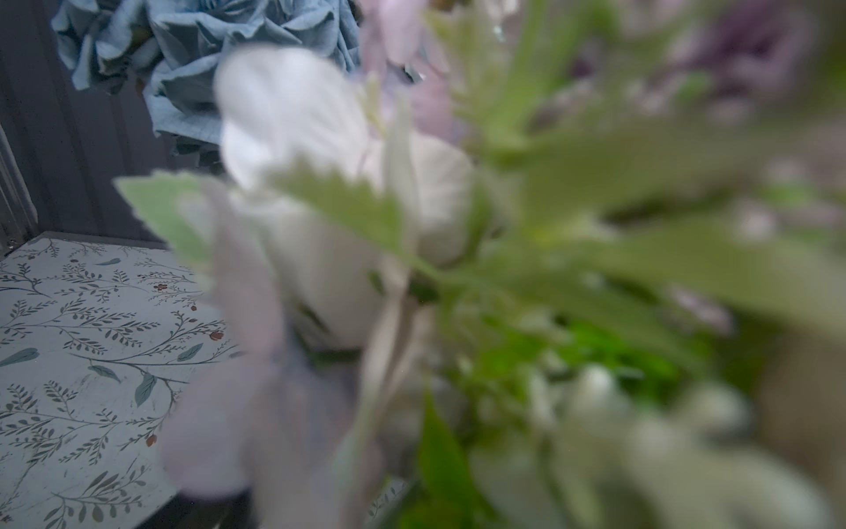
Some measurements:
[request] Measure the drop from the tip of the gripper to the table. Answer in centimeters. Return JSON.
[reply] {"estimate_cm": 26.2}
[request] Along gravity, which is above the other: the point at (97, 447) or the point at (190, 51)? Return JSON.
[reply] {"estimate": "point at (190, 51)"}
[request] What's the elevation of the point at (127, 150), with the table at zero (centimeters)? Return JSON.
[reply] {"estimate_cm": 13.3}
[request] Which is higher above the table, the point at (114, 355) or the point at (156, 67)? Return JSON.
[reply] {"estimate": "point at (156, 67)"}
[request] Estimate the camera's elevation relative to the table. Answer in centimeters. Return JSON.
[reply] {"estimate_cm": 35.1}
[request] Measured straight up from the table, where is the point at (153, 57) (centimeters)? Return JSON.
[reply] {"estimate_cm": 32.5}
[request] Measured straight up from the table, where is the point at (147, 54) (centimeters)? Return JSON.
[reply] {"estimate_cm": 32.6}
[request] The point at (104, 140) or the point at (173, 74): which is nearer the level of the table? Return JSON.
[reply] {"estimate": "point at (104, 140)"}
